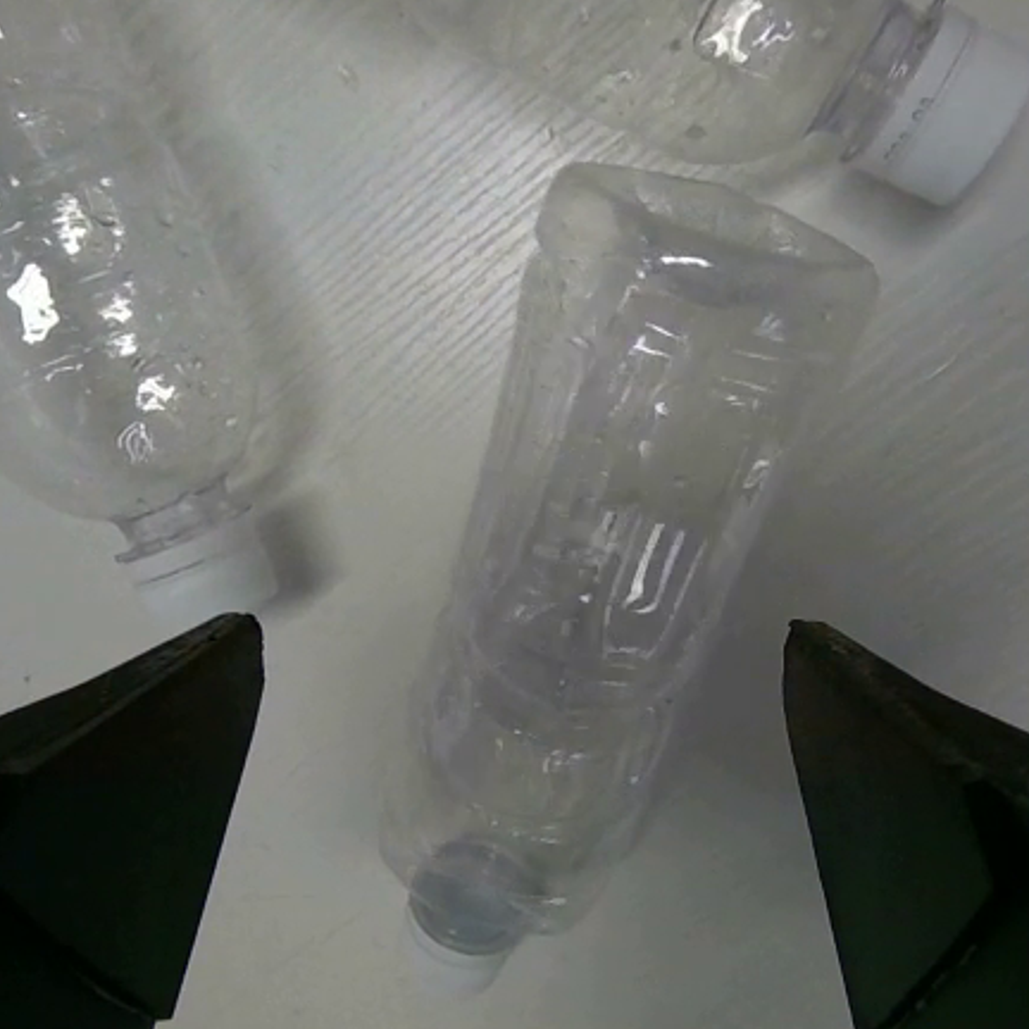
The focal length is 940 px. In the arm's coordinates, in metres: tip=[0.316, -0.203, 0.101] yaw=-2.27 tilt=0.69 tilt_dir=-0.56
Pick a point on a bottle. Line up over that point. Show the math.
Bottle: at (689, 322)
Spot straight below the gripper: (575, 529)
Gap right in the picture ≈ 0.027 m
Gap up in the picture ≈ 0.052 m
Picture right, in the arm's axes = (cos(yaw), sin(yaw)) = (cos(-2.27), sin(-2.27)) = (-0.644, -0.765)
Picture up, in the arm's axes = (-sin(yaw), cos(yaw)) = (0.765, -0.644)
Move = gap right × picture right + gap up × picture up = 0.027 × (-0.644, -0.765) + 0.052 × (0.765, -0.644) = (0.022, -0.054) m
Target = tip + move = (0.316, -0.203) + (0.022, -0.054) = (0.338, -0.257) m
Length of the move = √(0.022² + (-0.054)²) = 0.058 m
Lined up already (within 0.02 m)? 0.058 ≥ 0.02, so no
